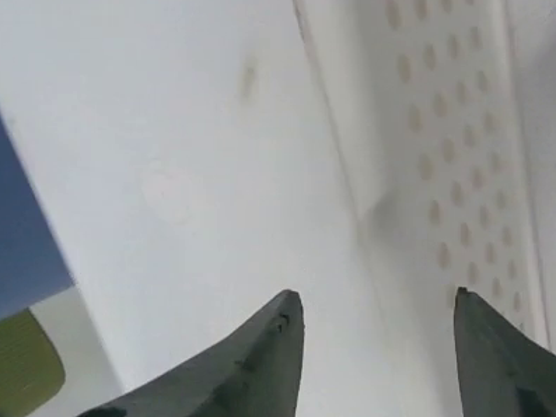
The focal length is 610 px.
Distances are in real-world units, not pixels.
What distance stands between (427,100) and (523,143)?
6.4cm

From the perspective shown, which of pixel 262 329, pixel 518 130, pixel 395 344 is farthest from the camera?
pixel 518 130

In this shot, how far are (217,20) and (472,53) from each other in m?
0.08

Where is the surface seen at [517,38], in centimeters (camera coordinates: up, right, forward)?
(6.0, 8.4, 20.4)

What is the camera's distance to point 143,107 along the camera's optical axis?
0.22m

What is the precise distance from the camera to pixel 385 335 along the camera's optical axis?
186 mm

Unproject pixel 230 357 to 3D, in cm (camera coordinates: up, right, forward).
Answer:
(-2.4, -0.7, 10.0)

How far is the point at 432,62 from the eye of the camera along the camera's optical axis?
0.578ft

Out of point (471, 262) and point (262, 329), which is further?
point (471, 262)

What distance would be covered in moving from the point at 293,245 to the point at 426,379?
0.06m

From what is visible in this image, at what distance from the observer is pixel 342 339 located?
0.20 metres

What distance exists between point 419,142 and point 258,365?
9.7cm

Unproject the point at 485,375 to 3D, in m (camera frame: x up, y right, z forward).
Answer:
(-0.030, 0.037, 0.102)

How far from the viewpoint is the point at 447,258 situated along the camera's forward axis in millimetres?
185

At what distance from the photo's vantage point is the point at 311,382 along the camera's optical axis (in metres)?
0.22

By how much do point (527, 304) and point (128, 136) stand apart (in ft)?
0.55

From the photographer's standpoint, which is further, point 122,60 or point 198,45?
point 122,60

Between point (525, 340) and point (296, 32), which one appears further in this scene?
point (296, 32)

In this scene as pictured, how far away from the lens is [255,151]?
0.634ft

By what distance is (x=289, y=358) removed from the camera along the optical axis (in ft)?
0.42

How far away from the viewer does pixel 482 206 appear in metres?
0.20

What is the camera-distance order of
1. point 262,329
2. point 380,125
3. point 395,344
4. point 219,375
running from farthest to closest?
point 395,344, point 380,125, point 262,329, point 219,375

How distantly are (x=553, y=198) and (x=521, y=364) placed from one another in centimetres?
14.8
